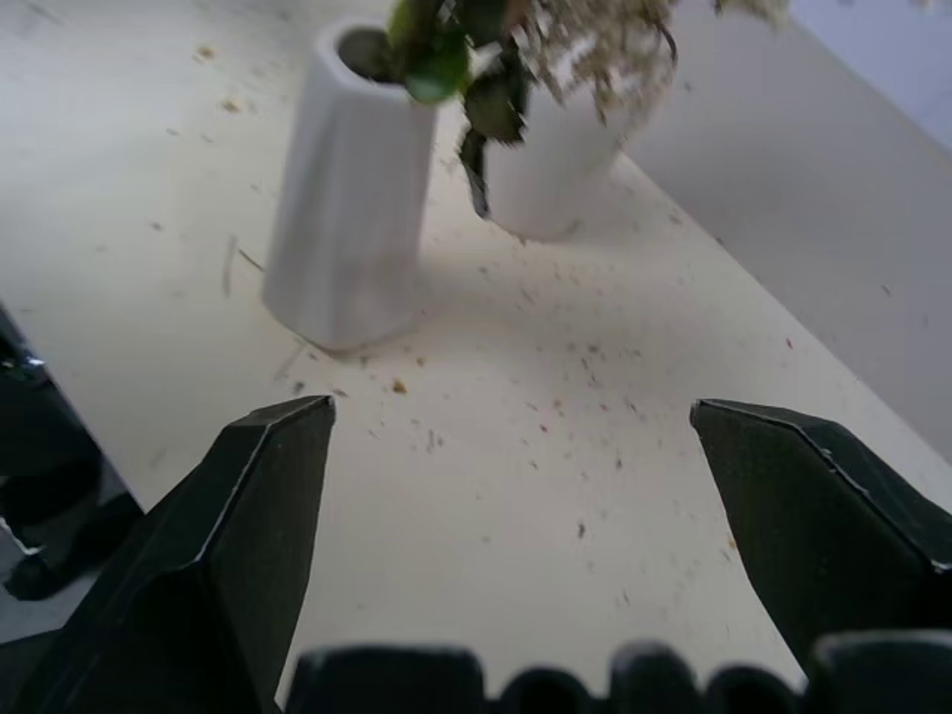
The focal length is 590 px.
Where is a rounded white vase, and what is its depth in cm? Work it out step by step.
Position in the image: (345, 244)
Endpoints: (284, 178), (424, 193)
Size in the image = sqrt((424 - 284)^2 + (193 - 178)^2) = 141 px
Actual size ≈ 5.4 cm
Distance from the camera = focal length * actual size / size in the image = 590 * 5.4 / 141 = 22.6 cm
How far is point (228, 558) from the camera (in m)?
0.06
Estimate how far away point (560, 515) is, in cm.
29.6
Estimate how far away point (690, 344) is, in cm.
38.3
